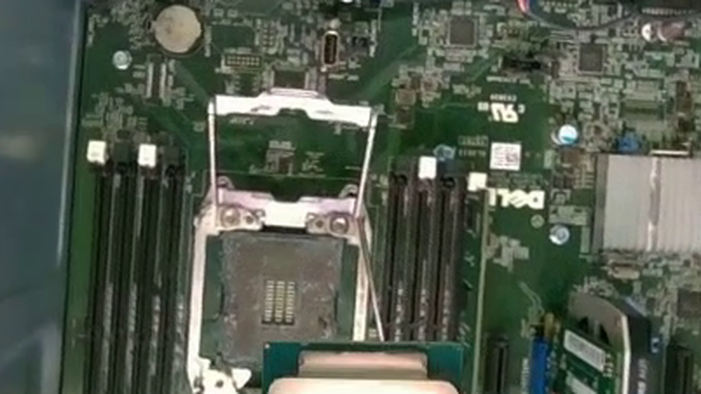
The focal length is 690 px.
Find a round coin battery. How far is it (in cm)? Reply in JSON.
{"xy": [176, 32], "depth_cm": 29.4}
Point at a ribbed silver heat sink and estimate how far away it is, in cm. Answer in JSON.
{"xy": [654, 203], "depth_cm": 29.7}
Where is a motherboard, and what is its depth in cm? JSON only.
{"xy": [551, 124], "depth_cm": 30.5}
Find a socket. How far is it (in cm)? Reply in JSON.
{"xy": [276, 288], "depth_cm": 29.7}
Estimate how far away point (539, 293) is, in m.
0.30
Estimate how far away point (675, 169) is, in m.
0.30
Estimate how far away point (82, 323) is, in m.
0.30
